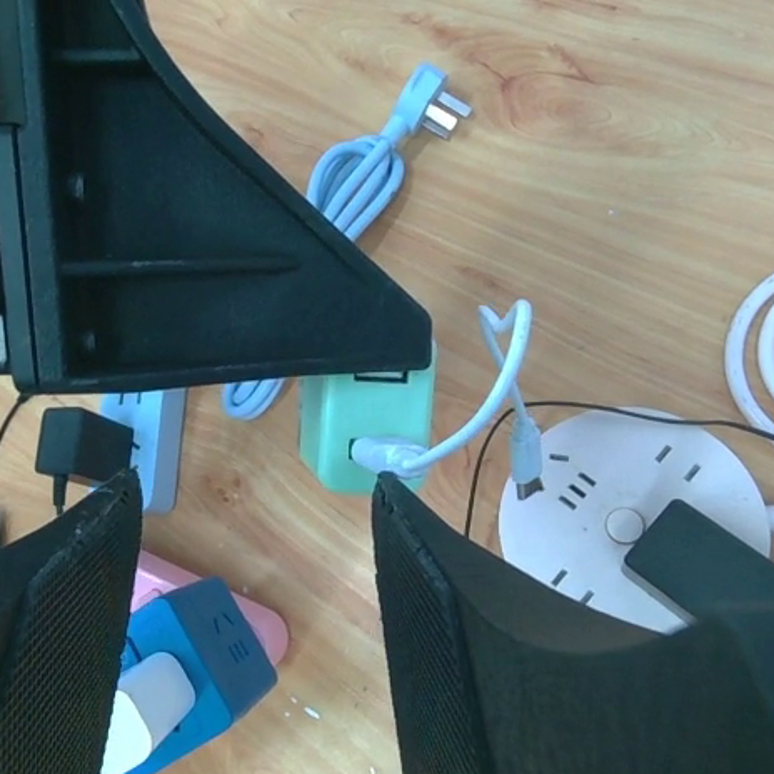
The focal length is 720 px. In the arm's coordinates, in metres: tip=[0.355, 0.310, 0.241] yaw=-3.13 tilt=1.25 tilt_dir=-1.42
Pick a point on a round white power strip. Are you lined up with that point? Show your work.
Round white power strip: pixel (623, 464)
Going straight down, the gripper lands at: (462, 585)
Error right in the picture ≈ 0.077 m
Error up in the picture ≈ 0.043 m
Picture right, in the arm's axes = (cos(yaw), sin(yaw)) = (cos(-3.13), sin(-3.13)) = (-1.000, -0.012)
Picture up, in the arm's axes = (-sin(yaw), cos(yaw)) = (0.012, -1.000)
Move = error right × picture right + error up × picture up = 0.077 × (-1.000, -0.012) + 0.043 × (0.012, -1.000) = (-0.076, -0.044) m
New position = tip + move = (0.355, 0.310) + (-0.076, -0.044) = (0.279, 0.266) m
Distance to move = √((-0.076)² + (-0.044)²) = 0.088 m
Lined up (within 0.02 m)? 0.088 ≥ 0.02, so no
